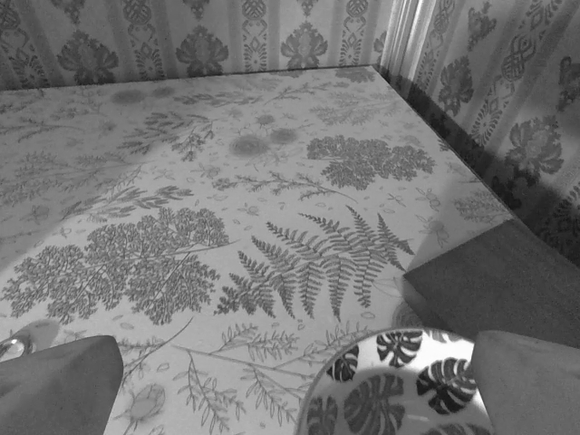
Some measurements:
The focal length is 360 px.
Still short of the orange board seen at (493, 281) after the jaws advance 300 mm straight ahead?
No
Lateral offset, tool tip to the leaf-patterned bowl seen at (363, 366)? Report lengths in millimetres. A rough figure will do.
34 mm to the right, approximately.
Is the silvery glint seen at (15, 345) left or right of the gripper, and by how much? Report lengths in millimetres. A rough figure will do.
169 mm to the left.
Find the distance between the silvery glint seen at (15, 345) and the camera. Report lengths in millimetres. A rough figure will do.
213 mm, roughly.
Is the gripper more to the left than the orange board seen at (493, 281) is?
Yes
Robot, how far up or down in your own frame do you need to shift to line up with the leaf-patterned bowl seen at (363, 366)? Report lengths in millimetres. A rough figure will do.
Offset is 67 mm down.
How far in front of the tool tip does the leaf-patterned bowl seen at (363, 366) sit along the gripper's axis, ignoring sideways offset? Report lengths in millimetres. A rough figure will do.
55 mm or so.
